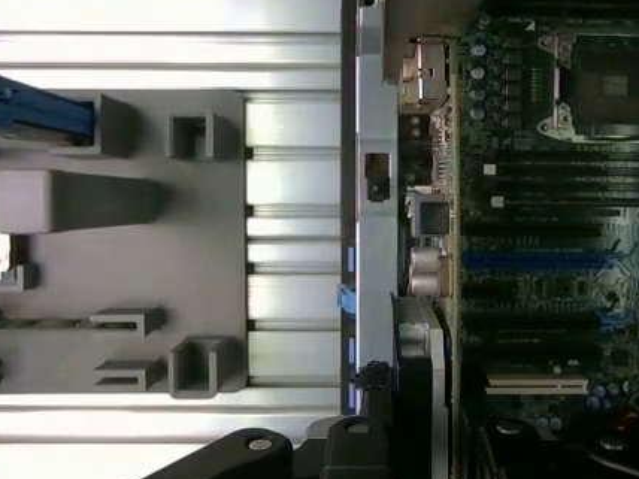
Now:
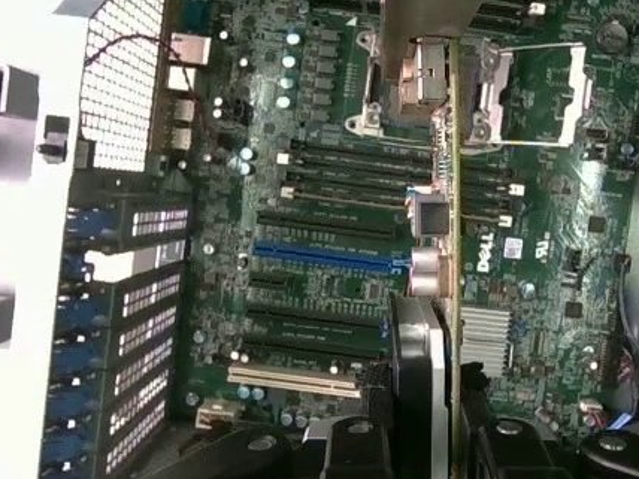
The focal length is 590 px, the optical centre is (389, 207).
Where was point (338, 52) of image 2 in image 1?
[522, 59]
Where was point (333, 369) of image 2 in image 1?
[556, 368]
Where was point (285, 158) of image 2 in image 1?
[493, 169]
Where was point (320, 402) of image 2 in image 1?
[540, 402]
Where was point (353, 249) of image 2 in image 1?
[557, 250]
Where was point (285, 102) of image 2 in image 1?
[480, 113]
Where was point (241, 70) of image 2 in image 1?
hidden
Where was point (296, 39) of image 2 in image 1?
[483, 50]
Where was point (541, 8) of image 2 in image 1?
out of view
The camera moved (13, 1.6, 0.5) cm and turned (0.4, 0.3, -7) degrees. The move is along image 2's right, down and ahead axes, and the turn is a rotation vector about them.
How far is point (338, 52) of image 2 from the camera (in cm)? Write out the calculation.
Same point in image 1: (522, 59)
Lens distortion: small
Corrected for the turn = (522, 59) rotated by (-0.4, -0.3, 7) degrees = (535, 81)
Shift in x = 535 − 338 = 197 px
Pixels from centre = 535 − 389 = 146 px
Depth = (focal length × move right − pixels from centre × move ahead) / shift = (590 × 13 − 146 × 0.5) / 197 = (7670 − 73) / 197 = 7597 / 197 = 38.6 cm
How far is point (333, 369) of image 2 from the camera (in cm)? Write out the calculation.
Same point in image 1: (556, 368)
Lens distortion: small
Corrected for the turn = (556, 368) rotated by (-0.4, -0.3, 7) degrees = (532, 391)
Shift in x = 532 − 333 = 199 px
Pixels from centre = 532 − 389 = 143 px
Depth = (focal length × move right − pixels from centre × move ahead) / shift = (590 × 13 − 143 × 0.5) / 199 = (7670 − 71.5) / 199 = 7598.5 / 199 = 38.2 cm
